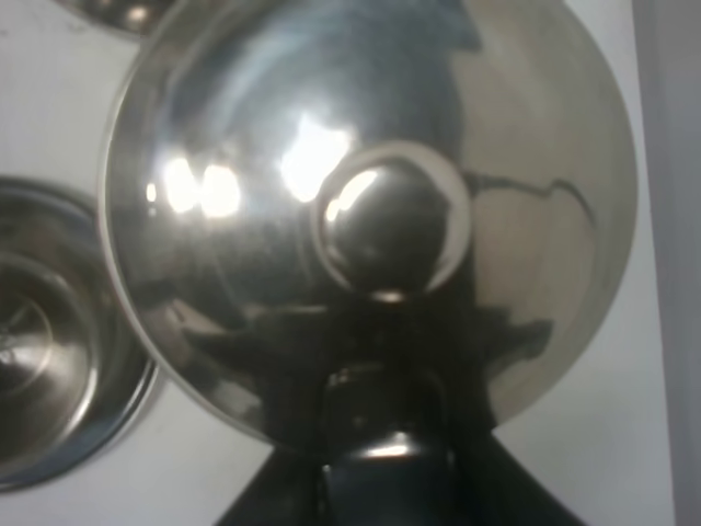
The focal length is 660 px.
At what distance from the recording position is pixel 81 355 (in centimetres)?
20.4

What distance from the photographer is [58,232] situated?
19.7cm

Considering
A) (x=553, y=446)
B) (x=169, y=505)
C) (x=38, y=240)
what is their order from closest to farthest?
(x=38, y=240) → (x=169, y=505) → (x=553, y=446)

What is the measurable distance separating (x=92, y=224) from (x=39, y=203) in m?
0.015

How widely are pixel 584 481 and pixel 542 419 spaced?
40 mm

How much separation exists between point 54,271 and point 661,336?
0.275 m

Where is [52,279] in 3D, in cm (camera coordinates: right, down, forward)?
(-8.9, 0.4, 19.9)

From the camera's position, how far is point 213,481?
0.768 feet

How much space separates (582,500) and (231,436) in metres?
0.170

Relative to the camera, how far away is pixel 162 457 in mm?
226

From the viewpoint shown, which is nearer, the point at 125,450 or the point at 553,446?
the point at 125,450

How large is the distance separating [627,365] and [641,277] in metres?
0.042

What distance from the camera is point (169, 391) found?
0.226 meters

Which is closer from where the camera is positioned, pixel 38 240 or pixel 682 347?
pixel 38 240

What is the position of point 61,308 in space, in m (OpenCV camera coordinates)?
(-0.086, 0.012, 0.200)

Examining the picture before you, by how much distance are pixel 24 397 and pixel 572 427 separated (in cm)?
22.5

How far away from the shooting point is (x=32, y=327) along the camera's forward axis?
19.8cm

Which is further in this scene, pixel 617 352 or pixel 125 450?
pixel 617 352

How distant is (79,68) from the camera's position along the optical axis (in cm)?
21.0

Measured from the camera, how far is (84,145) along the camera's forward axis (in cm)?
21.1

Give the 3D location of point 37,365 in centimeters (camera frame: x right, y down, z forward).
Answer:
(-9.3, 2.9, 19.8)

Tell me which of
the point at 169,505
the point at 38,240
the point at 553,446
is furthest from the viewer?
the point at 553,446

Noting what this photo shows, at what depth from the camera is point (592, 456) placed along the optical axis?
30.7cm
